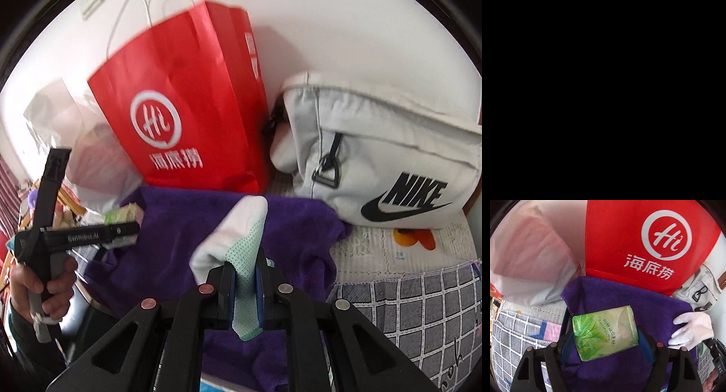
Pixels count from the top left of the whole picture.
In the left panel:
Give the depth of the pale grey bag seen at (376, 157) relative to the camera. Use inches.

It's 5.8in away.

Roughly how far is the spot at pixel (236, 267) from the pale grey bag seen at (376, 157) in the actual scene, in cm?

I get 16.7cm.

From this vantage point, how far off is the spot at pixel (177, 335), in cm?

Around 4.5cm.

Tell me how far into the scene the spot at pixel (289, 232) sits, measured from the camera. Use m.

Around 0.214m.

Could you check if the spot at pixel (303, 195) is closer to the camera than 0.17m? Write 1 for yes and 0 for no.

0

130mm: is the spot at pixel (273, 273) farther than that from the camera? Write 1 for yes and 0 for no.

0

